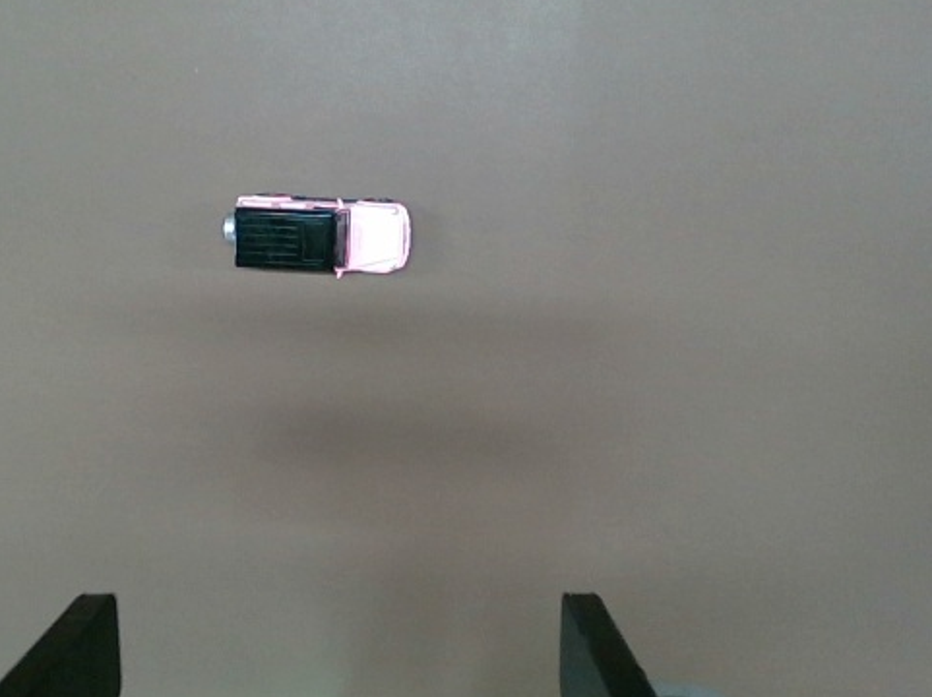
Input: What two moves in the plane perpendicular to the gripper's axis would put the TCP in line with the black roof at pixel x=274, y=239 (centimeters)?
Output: 7.0 centimeters left, 9.1 centimeters up.
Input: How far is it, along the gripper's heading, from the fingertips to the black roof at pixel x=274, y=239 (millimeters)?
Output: Approximately 367 millimeters.
